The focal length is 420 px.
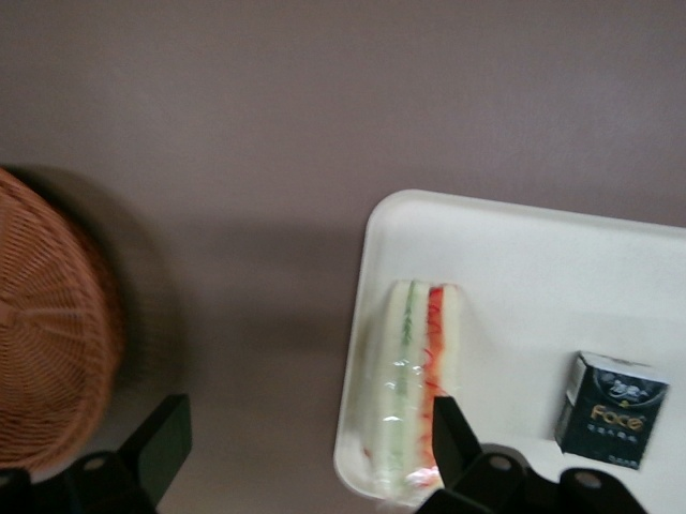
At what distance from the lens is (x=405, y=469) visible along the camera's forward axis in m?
0.310

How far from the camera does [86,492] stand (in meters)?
0.088

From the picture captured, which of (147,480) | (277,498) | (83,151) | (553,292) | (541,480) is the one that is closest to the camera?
(541,480)

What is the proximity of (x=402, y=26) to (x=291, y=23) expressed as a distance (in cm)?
8.3

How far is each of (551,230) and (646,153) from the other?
0.255 feet

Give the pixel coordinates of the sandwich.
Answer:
(413, 390)

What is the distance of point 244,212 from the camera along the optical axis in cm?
34.6

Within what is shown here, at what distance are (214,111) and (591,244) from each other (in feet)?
1.000

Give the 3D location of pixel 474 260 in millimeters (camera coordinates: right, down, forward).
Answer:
(98, -1, 317)

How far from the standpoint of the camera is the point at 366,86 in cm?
30.8

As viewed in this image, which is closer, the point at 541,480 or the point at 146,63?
the point at 541,480

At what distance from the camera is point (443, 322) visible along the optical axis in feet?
1.028

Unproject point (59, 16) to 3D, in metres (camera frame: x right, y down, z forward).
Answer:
(-0.236, -0.203, 0.342)

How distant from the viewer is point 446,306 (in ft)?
1.047

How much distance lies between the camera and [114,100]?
0.348 metres

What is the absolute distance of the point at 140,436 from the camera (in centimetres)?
11.5

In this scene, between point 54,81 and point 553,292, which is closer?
point 553,292

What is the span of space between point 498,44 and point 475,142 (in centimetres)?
6.7
